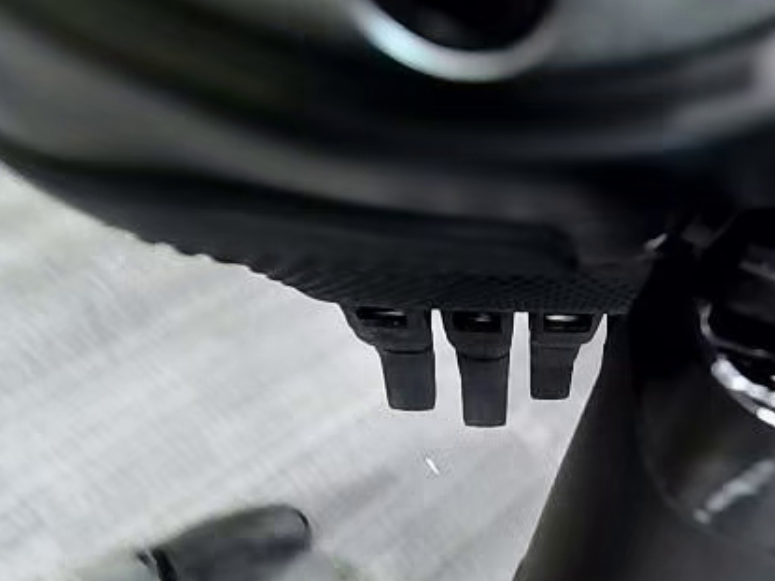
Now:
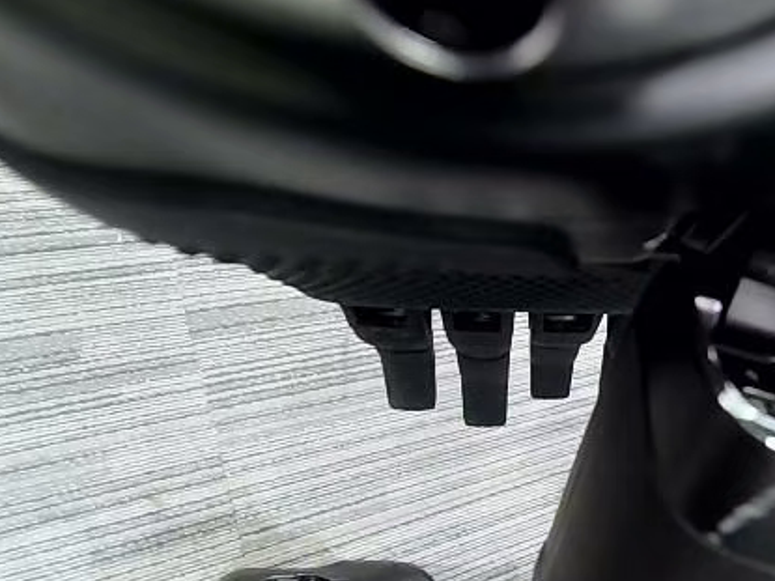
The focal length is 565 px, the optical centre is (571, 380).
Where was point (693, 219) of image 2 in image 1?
on the gripper
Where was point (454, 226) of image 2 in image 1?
on the gripper
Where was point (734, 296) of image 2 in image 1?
moved
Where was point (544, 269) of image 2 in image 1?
on the gripper
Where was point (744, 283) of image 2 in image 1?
moved
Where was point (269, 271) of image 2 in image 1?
on the gripper
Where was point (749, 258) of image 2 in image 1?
on the gripper
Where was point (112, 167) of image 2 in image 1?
on the gripper
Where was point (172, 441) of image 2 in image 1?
out of view
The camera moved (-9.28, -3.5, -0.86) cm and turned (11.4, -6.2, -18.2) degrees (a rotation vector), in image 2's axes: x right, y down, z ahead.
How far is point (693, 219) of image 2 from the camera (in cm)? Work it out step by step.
Match in image 1: it moves with the camera, so can't triangulate
Estimated depth ≈ 6.1 cm
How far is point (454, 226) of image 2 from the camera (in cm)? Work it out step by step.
Match in image 1: it moves with the camera, so can't triangulate
Estimated depth ≈ 5.8 cm
